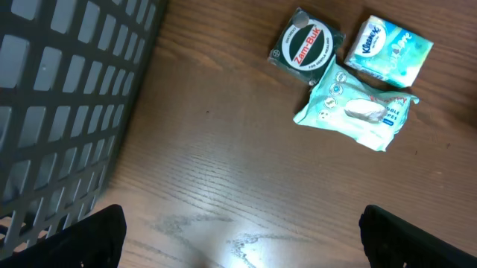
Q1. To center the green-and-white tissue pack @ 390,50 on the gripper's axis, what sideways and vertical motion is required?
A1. Right 162 mm / up 40 mm

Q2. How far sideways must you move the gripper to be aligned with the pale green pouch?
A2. Right 126 mm

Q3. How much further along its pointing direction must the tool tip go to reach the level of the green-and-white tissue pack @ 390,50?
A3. 202 mm

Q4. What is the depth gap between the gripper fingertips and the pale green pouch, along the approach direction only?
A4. 187 mm

